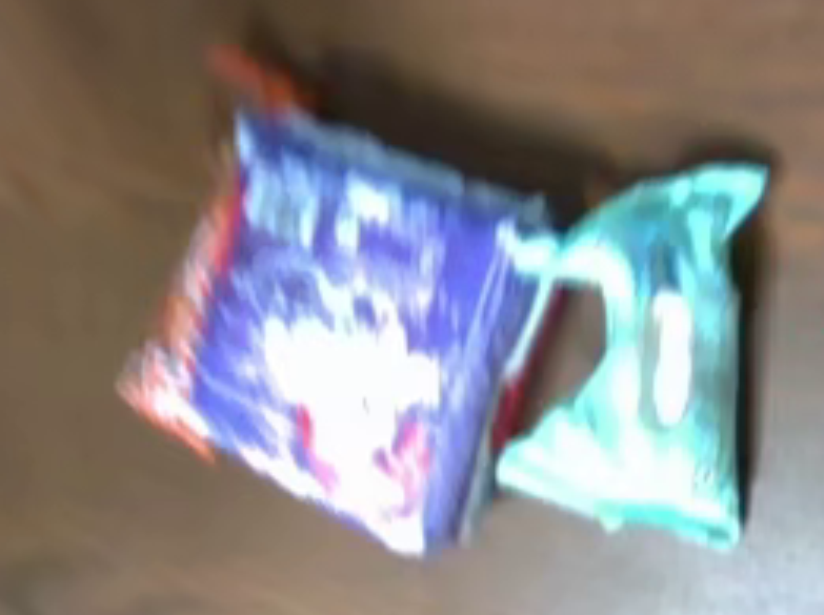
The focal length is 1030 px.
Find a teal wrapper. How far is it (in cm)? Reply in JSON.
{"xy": [629, 455], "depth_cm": 32.7}
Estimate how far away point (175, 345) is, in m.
0.449
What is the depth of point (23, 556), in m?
0.558
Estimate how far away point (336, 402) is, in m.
0.359
